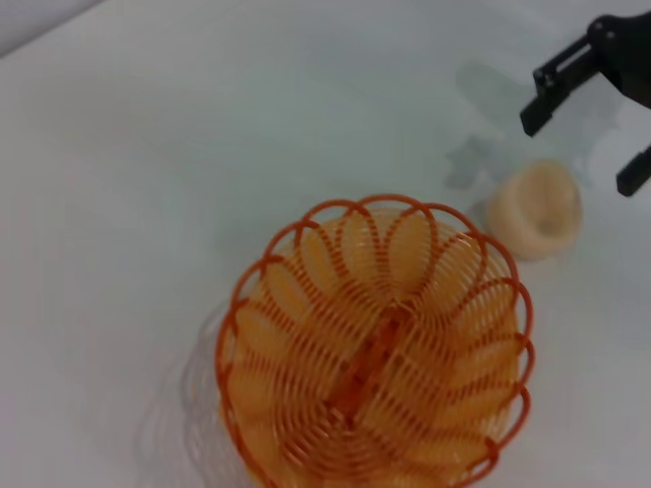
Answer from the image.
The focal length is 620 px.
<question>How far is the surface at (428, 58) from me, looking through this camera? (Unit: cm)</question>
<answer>~51.7 cm</answer>
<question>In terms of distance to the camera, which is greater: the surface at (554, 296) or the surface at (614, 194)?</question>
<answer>the surface at (614, 194)</answer>
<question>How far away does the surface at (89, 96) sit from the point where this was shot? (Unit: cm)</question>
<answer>~40.6 cm</answer>
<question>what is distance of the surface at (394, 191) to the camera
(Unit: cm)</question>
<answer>~41.1 cm</answer>
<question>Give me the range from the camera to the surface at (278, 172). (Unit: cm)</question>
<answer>~39.9 cm</answer>
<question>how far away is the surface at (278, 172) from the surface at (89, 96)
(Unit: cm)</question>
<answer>~13.3 cm</answer>
